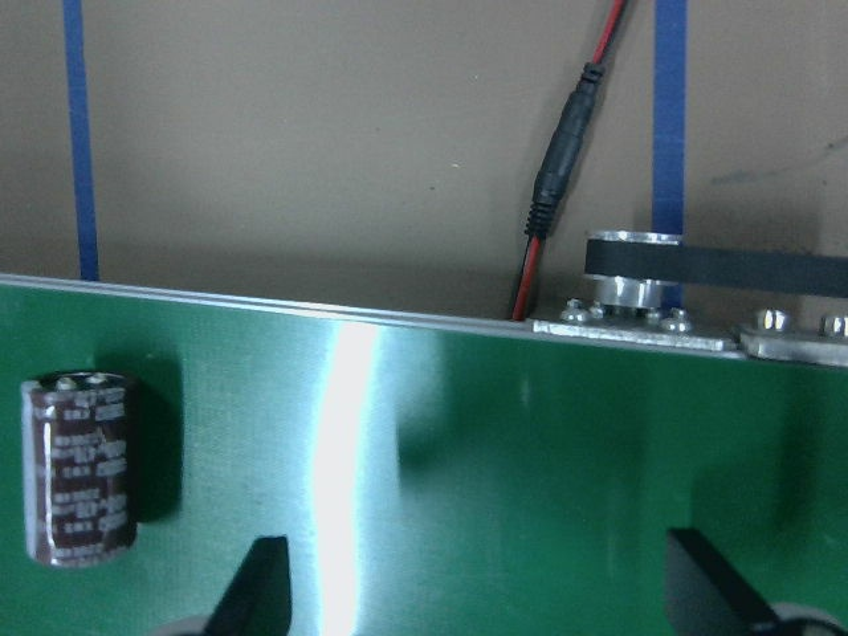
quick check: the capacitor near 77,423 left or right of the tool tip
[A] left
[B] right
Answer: [A]
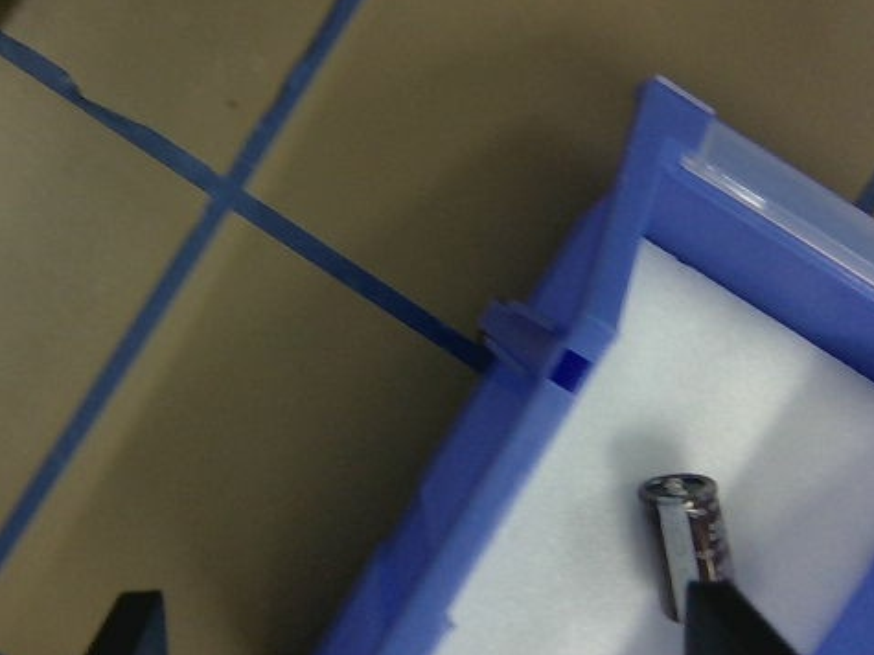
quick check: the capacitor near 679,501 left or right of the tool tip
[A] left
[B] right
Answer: [B]
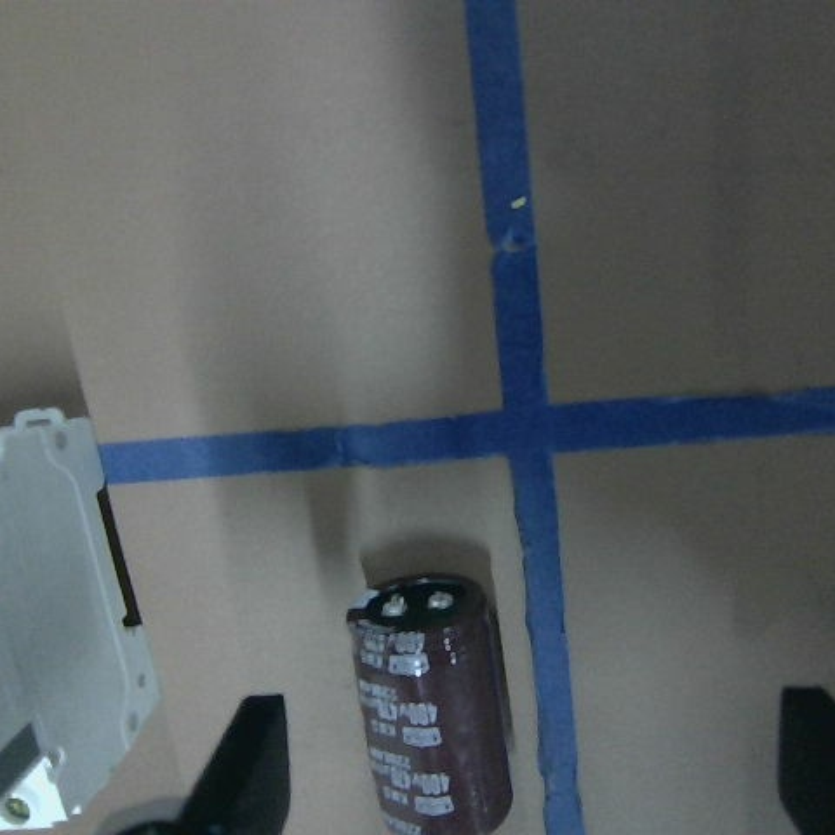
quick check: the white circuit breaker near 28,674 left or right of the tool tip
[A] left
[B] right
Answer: [A]
